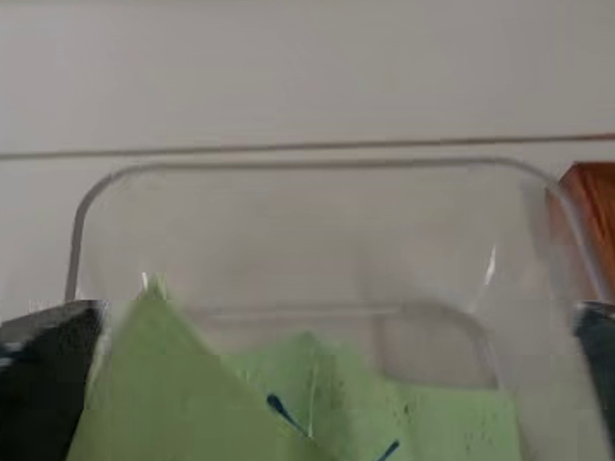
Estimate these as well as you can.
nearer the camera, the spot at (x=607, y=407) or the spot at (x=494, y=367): The spot at (x=607, y=407).
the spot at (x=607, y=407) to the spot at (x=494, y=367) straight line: 9.2 centimeters.
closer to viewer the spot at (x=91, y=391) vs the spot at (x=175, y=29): The spot at (x=91, y=391).
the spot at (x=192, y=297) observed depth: 19.2 centimeters.
